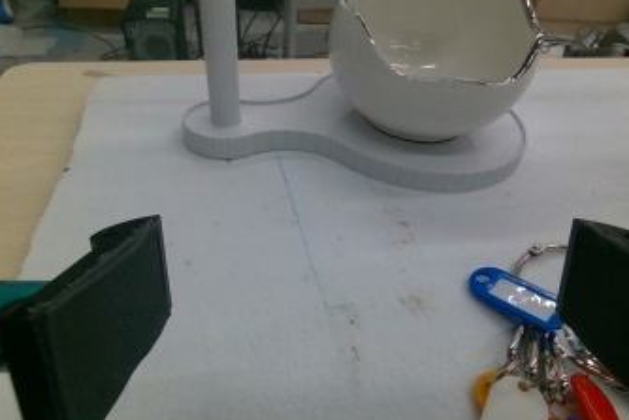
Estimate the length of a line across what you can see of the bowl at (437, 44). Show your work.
Physical span ≈ 12.1 cm
Edge pixels: (332, 63), (537, 63)
Apparent span = 537 − 332 = 205 px
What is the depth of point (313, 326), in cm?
18.2
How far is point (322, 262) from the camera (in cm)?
21.0
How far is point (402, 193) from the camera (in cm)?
26.0
